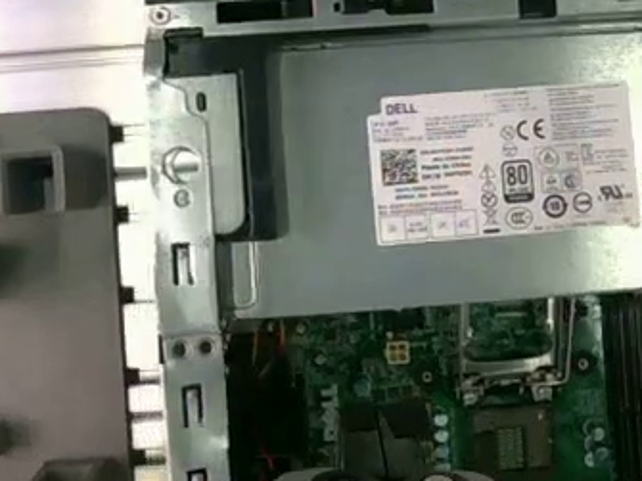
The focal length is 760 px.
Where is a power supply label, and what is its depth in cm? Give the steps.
Location: (476, 163)
Edge pixels: (372, 172), (632, 152)
Size in the image = sqrt((632 - 372)^2 + (172 - 152)^2) = 261 px
Actual size ≈ 7.7 cm
Distance from the camera = focal length * actual size / size in the image = 760 * 7.7 / 261 = 22.4 cm
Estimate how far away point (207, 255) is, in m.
0.205
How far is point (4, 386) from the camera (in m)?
0.362
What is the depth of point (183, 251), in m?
0.205
